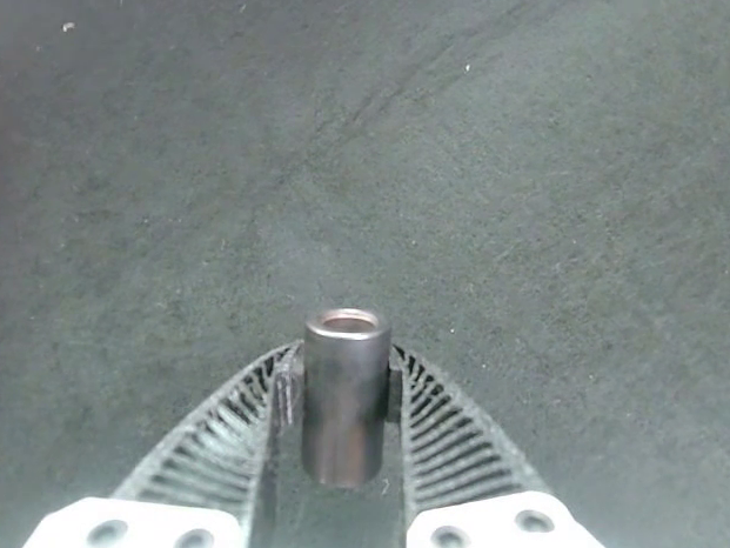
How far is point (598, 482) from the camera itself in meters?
0.136

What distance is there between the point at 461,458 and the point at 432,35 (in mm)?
164

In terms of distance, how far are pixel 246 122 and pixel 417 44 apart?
7.1 cm

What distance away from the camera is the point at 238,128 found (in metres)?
0.200

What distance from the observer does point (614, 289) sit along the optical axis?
15.4 centimetres

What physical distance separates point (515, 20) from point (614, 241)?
9.4 cm

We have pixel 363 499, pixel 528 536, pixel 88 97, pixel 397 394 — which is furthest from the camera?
pixel 88 97

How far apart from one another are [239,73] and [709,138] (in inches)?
6.56

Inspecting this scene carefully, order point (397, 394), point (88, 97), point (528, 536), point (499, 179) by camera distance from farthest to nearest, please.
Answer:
1. point (88, 97)
2. point (499, 179)
3. point (397, 394)
4. point (528, 536)

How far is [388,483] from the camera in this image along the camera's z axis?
145 mm

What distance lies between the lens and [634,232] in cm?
16.0

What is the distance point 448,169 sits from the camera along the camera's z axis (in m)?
0.178

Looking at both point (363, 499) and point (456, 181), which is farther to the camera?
point (456, 181)

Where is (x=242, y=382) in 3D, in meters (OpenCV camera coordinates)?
(-0.025, 0.022, 0.107)

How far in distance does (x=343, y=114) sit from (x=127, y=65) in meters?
0.101

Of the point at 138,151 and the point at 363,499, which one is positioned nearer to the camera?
the point at 363,499

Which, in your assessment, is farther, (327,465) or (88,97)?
(88,97)

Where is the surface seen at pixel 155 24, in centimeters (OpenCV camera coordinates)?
(-9.1, -10.9, 23.1)

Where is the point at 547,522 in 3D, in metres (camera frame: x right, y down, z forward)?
(0.026, 0.035, 0.077)

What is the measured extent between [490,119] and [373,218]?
0.175 ft

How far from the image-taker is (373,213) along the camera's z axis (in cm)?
17.7

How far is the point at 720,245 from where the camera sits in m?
0.154

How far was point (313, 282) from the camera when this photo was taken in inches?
6.72
